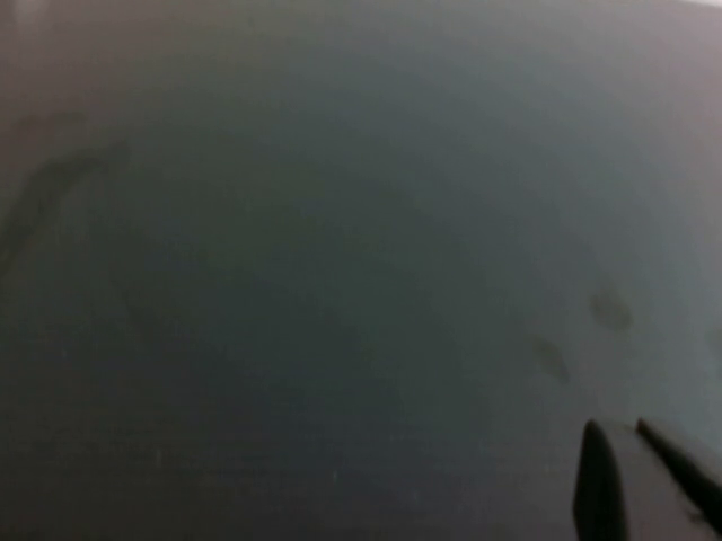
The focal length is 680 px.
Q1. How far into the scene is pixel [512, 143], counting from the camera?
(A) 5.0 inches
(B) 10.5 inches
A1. (B) 10.5 inches

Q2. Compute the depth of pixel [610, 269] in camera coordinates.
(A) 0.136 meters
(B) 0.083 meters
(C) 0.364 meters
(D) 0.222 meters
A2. (D) 0.222 meters

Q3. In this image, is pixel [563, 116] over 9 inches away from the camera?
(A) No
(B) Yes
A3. (B) Yes

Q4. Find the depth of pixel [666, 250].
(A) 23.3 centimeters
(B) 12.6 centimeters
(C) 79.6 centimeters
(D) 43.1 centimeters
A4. (A) 23.3 centimeters

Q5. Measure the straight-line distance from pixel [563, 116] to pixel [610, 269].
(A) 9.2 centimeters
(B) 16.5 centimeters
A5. (A) 9.2 centimeters

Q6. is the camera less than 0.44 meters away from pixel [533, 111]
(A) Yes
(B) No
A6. (A) Yes

